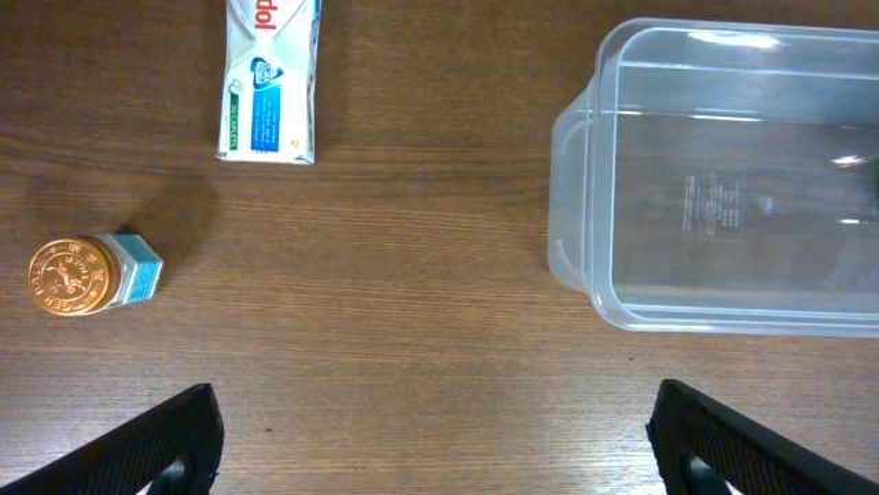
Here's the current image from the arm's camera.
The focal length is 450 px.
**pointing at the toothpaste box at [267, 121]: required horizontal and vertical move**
9.4 centimetres to the left and 2.8 centimetres up

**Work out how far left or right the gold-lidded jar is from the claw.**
17.7 centimetres to the left

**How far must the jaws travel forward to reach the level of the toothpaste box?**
17.5 centimetres

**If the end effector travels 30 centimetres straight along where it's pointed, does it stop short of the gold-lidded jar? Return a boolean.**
False

